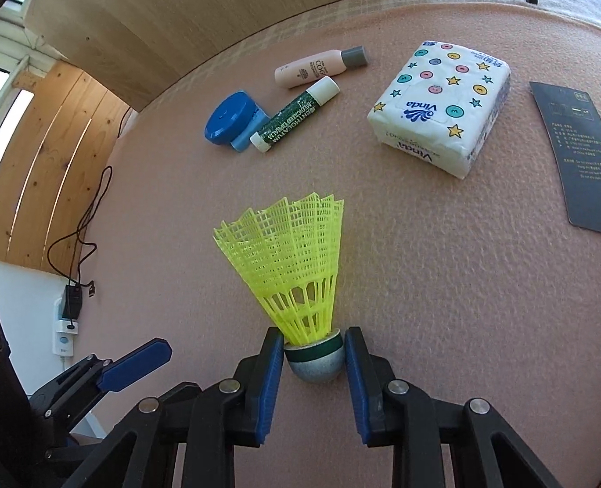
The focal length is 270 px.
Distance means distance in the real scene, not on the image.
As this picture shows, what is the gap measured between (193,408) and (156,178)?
28.7 cm

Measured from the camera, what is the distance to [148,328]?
0.722 feet

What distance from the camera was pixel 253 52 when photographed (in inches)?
10.20

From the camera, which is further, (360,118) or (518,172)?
(360,118)

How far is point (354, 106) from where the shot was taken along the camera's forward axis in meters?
0.157

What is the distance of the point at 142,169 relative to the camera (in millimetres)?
325

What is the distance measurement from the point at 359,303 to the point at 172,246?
0.174 m

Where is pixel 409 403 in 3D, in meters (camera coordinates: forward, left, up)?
(0.064, -0.031, -0.046)

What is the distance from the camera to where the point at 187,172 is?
24.3cm

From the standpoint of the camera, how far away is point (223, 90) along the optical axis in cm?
26.0

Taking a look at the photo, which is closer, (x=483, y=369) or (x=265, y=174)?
(x=483, y=369)

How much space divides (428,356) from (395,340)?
0.056 ft

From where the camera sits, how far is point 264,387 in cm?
7.7

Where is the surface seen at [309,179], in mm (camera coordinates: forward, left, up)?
(160, -5, 39)

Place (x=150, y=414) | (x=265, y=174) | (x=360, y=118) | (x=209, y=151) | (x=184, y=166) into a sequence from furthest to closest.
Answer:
(x=184, y=166)
(x=209, y=151)
(x=265, y=174)
(x=360, y=118)
(x=150, y=414)

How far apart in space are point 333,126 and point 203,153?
13.4 cm

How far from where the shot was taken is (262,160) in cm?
18.7
